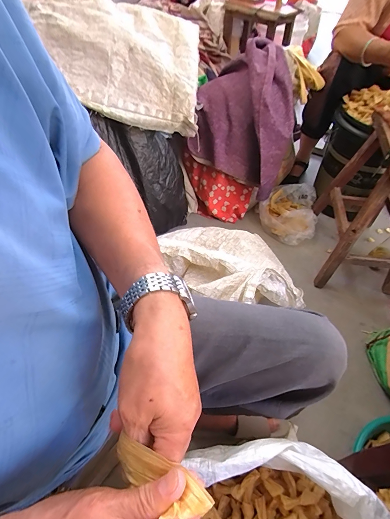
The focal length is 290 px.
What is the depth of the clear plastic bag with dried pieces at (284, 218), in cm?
116.5
